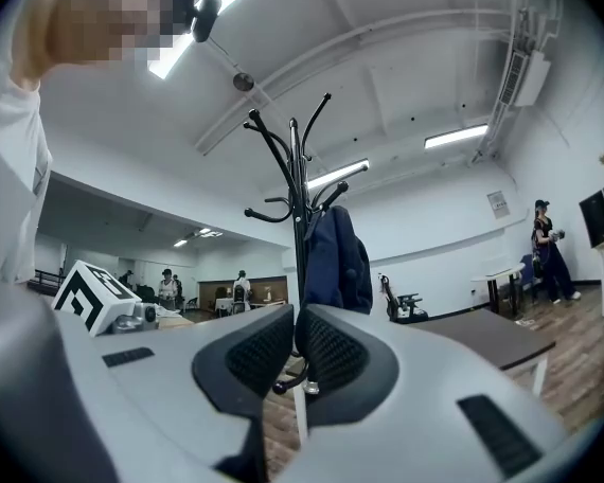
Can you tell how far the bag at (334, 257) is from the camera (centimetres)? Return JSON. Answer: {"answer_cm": 23.1}
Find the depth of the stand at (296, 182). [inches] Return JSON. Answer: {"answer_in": 15.3}
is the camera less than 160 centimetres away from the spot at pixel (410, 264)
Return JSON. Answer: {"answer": false}
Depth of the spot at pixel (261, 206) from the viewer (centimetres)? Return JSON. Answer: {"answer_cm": 359.8}
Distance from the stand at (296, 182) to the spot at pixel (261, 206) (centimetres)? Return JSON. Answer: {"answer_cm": 341.2}
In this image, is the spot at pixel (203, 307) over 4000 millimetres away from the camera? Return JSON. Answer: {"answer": true}
